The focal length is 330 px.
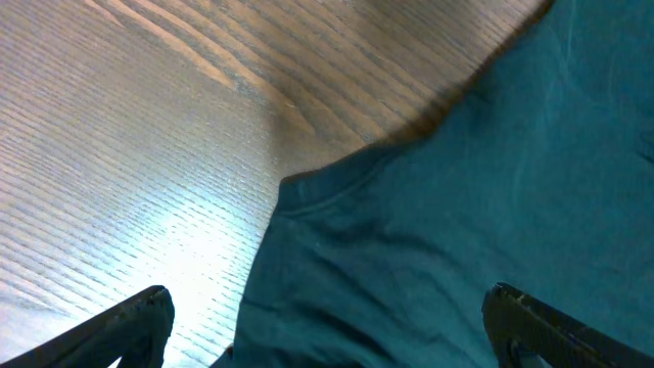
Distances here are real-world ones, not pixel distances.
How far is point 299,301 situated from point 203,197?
3.89 inches

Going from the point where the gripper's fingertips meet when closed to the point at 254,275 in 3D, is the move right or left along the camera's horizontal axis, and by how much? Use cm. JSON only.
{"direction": "left", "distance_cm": 5.1}

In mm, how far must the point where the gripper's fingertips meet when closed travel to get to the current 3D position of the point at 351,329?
169

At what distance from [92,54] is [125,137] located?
5.3 cm

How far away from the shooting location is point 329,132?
22.8 centimetres

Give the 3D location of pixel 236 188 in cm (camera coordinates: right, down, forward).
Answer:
(-6.3, 0.3, 22.3)

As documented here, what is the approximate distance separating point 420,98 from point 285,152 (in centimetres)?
10.3

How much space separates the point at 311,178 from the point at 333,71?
0.244 ft

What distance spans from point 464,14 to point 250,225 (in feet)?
0.69

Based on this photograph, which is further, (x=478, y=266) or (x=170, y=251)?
(x=478, y=266)

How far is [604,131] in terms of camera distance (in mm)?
260

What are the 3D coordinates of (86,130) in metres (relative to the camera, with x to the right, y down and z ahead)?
(-0.152, -0.034, 0.205)

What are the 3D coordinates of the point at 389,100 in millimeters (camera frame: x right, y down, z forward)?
(42, -59, 232)

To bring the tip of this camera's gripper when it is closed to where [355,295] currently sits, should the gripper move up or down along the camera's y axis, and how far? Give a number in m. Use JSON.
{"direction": "down", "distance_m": 0.048}

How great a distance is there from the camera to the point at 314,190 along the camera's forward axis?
0.23 m

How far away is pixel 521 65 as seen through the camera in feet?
0.80

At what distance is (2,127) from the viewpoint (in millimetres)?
198

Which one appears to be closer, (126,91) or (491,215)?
(126,91)

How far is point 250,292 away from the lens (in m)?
0.23

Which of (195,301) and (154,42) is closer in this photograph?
(154,42)

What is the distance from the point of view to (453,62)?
236mm

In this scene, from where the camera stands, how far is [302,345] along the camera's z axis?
0.24m

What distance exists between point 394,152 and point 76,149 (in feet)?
0.68

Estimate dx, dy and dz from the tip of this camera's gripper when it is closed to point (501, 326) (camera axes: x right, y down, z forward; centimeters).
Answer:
(4.6, 0.4, -0.8)

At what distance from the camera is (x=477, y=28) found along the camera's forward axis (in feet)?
0.77
